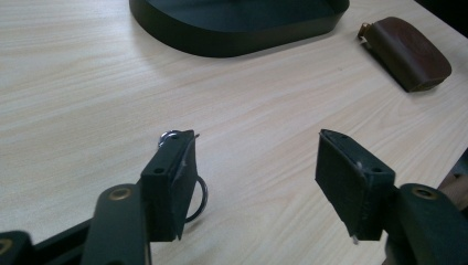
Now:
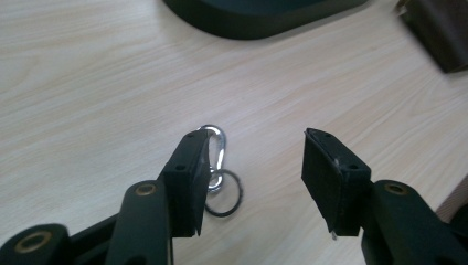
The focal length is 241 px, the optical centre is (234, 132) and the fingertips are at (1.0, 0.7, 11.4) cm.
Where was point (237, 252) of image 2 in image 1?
[202, 264]
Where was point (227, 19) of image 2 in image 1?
[197, 35]
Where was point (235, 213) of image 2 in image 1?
[200, 222]
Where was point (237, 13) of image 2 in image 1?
[207, 30]
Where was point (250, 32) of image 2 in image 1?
[221, 50]
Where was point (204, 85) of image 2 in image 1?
[174, 95]
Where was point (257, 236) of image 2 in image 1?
[225, 247]
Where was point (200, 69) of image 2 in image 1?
[170, 80]
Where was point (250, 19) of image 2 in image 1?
[219, 36]
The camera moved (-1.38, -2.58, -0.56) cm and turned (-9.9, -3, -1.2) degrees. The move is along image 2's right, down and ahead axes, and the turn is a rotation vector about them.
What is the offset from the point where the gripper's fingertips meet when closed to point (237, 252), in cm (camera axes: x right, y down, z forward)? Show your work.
In image 1: (202, 264)
Lens distortion: small
Without the rotation = (202, 264) rotated by (9.9, 3, 1.2) degrees = (215, 213)
Disparity in y = 213 - 252 = -39 px
Pixels from centre = 213 - 132 = 81 px
Depth = (focal length * move down - pixels from centre * move ahead) / disparity = (241 * (-2.58) - 81 * (-0.56)) / (-39) = (-621.78 - (-45.36)) / (-39) = -576.42 / (-39) = 14.8 cm
Right of the camera = (x - centre x) * depth / focal length = (237 - 234) * 14.8 / 241 = 0.2 cm
Down from the camera = (y - centre y) * depth / focal length = (252 - 132) * 14.8 / 241 = 7.4 cm
From the fingertips = (right, down, depth) - fingertips = (0.2, 7.4, 14.8) - (1.0, 0.7, 11.4) = (-0.8, 6.7, 3.4) cm
Would the fingertips close on that exact spot? no
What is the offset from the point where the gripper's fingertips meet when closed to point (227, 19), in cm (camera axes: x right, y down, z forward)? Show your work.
In image 1: (197, 35)
Lens distortion: small
Without the rotation = (197, 35) rotated by (9.9, 3, 1.2) degrees = (210, -17)
Disparity in y = -17 - 19 = -36 px
Pixels from centre = -17 - 132 = -149 px
Depth = (focal length * move down - pixels from centre * move ahead) / disparity = (241 * (-2.58) - (-149) * (-0.56)) / (-36) = (-621.78 - 83.44) / (-36) = -705.22 / (-36) = 19.6 cm
Right of the camera = (x - centre x) * depth / focal length = (227 - 234) * 19.6 / 241 = -0.6 cm
Down from the camera = (y - centre y) * depth / focal length = (19 - 132) * 19.6 / 241 = -9.2 cm
From the fingertips = (right, down, depth) - fingertips = (-0.6, -9.2, 19.6) - (1.0, 0.7, 11.4) = (-1.6, -9.9, 8.2) cm
Would the fingertips close on that exact spot? no
